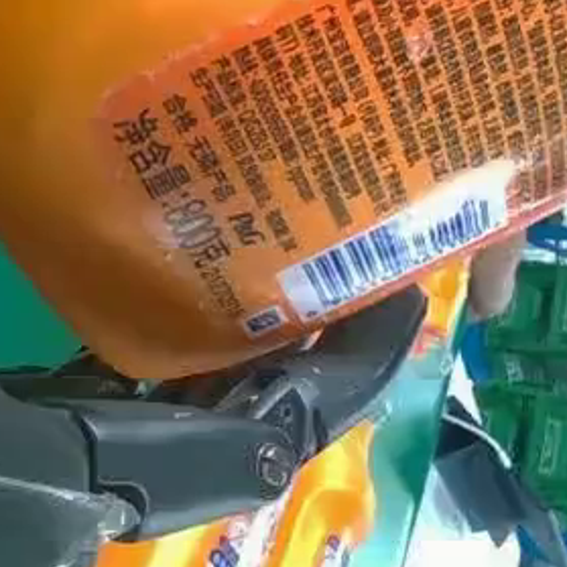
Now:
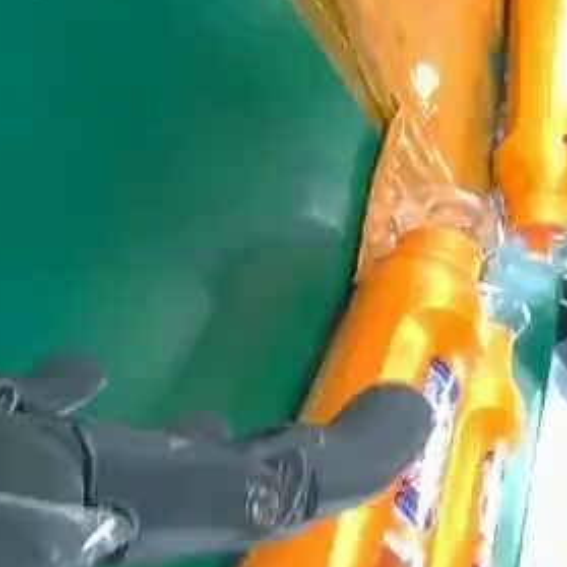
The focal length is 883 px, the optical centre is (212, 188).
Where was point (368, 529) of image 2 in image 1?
out of view
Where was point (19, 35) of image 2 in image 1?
out of view
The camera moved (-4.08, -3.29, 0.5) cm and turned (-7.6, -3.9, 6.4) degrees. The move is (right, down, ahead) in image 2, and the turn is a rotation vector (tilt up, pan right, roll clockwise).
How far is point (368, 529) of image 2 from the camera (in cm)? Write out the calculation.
Same point in image 1: out of view, so can't triangulate
Depth ≈ 37.8 cm
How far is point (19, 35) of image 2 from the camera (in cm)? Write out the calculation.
Same point in image 1: out of view, so can't triangulate
Depth ≈ 29.5 cm
